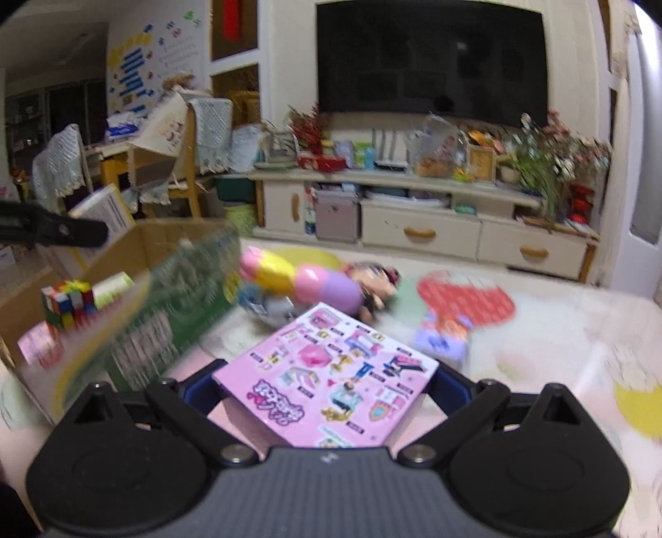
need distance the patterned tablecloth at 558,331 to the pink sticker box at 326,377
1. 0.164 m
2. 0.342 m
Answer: 2
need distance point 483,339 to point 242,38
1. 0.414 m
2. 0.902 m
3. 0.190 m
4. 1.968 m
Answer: 4
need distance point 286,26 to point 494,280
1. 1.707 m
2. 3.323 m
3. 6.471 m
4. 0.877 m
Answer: 1
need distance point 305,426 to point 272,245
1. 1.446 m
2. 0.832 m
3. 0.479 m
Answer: 3
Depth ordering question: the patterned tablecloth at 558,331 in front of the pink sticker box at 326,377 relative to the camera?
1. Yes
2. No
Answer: 2
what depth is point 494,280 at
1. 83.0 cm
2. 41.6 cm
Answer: 2
